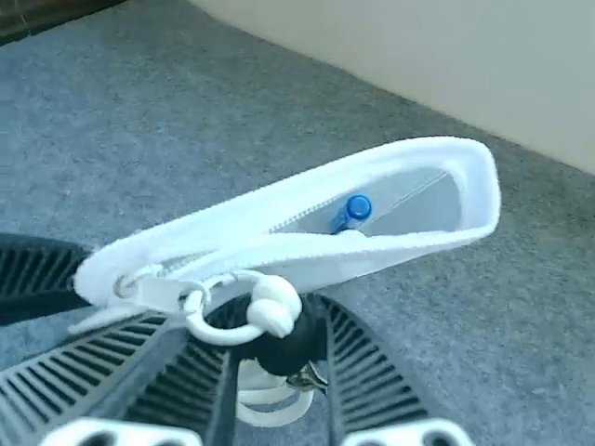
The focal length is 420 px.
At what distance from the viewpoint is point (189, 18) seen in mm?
574

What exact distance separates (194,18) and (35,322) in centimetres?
45.5

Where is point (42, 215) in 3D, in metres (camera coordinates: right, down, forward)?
(-0.213, -0.007, 0.336)

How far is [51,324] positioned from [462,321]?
0.283m

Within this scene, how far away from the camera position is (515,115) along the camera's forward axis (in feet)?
1.451

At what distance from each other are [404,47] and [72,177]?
1.208 feet

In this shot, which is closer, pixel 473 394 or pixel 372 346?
pixel 372 346

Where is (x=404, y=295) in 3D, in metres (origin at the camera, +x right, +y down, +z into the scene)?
(0.071, 0.053, 0.312)

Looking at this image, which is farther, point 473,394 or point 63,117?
point 63,117

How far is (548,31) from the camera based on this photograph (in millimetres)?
378

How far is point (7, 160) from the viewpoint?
37.5 centimetres

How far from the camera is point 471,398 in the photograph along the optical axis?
10.43 inches

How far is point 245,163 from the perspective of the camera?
1.289ft

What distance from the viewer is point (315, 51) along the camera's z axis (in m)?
0.549

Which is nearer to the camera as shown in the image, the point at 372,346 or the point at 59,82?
the point at 372,346

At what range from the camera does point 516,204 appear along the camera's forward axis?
0.386 m

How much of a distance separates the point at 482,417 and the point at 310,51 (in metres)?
0.466

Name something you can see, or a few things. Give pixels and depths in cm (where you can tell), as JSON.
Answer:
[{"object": "bead", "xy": [265, 314], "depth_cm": 10.1}, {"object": "zipper slider", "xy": [139, 288]}]
